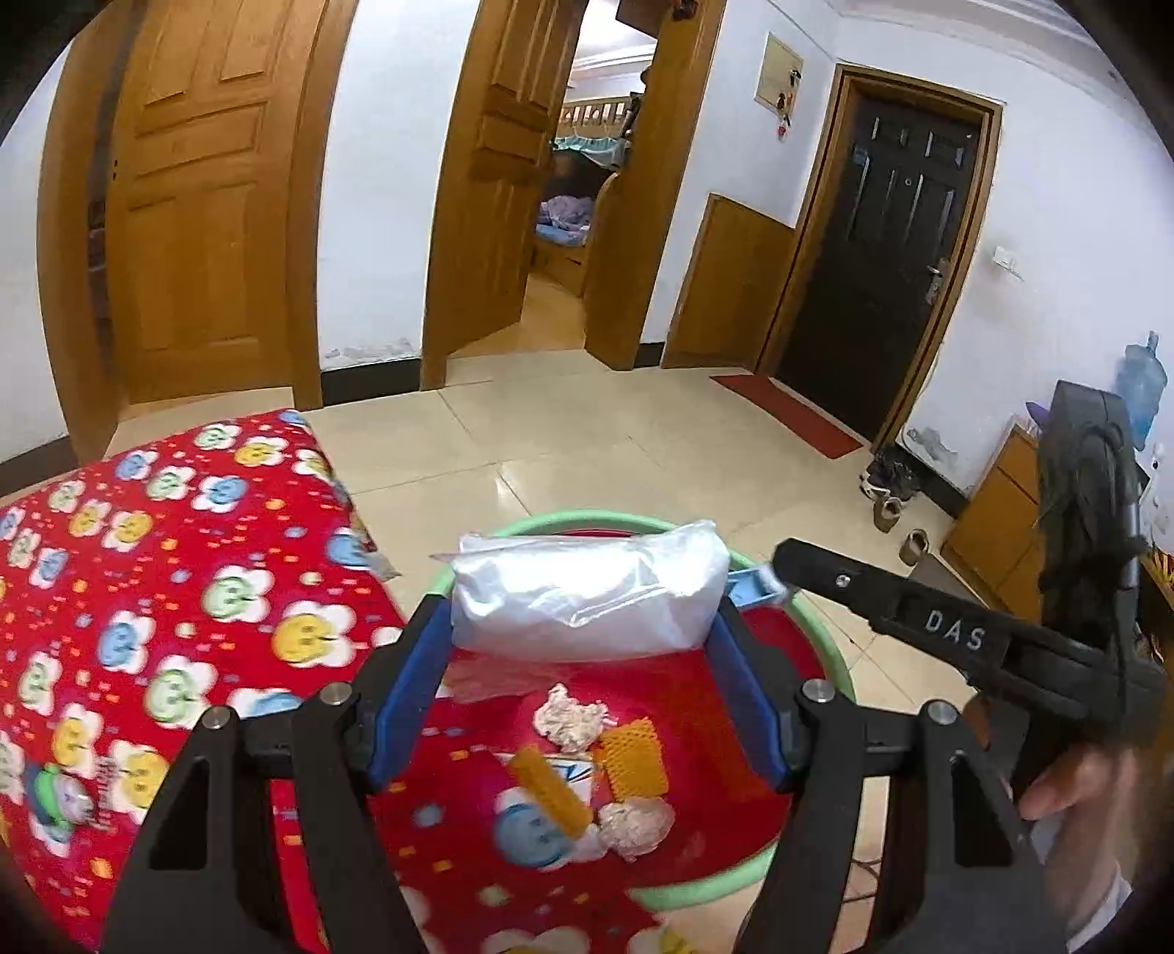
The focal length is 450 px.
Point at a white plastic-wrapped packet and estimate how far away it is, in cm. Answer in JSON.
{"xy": [527, 597], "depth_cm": 10.1}
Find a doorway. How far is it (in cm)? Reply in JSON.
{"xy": [894, 207], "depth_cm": 156.5}
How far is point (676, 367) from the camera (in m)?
2.18
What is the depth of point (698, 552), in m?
0.11
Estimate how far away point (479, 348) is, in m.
1.88
